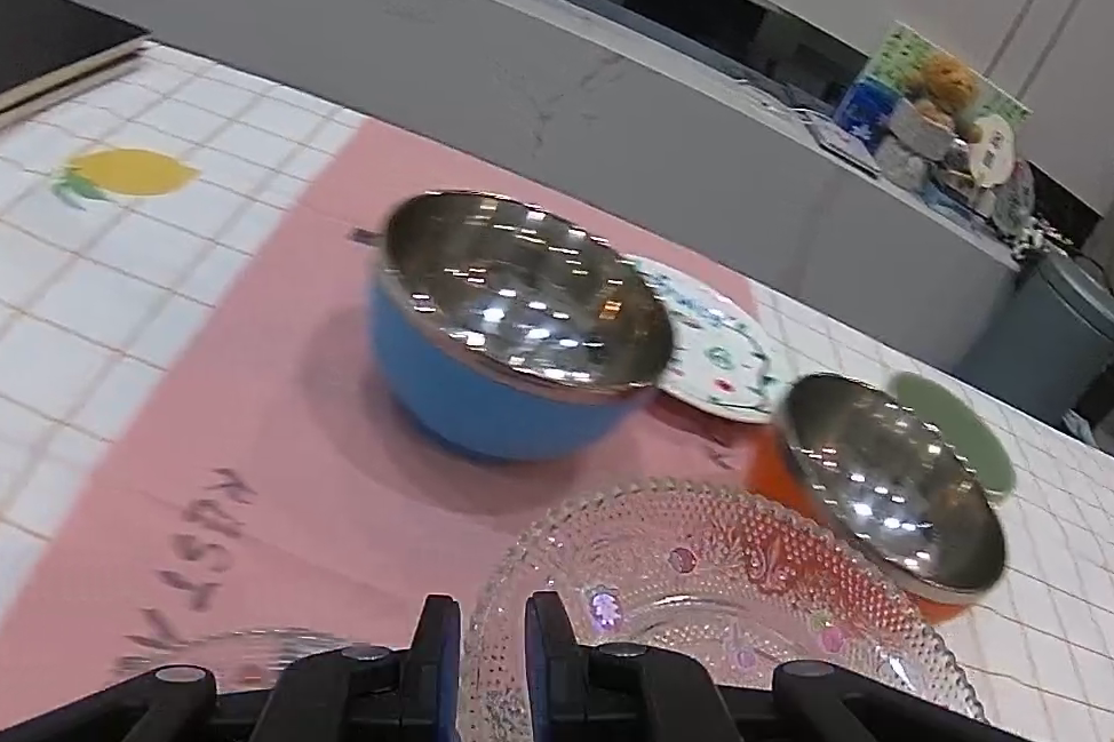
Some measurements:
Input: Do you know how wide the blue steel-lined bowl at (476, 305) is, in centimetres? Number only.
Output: 11.8
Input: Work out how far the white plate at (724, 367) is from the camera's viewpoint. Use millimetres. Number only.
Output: 493
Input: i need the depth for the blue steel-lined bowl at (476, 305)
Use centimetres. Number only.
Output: 37.5
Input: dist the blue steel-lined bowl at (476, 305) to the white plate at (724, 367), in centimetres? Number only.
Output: 18.6
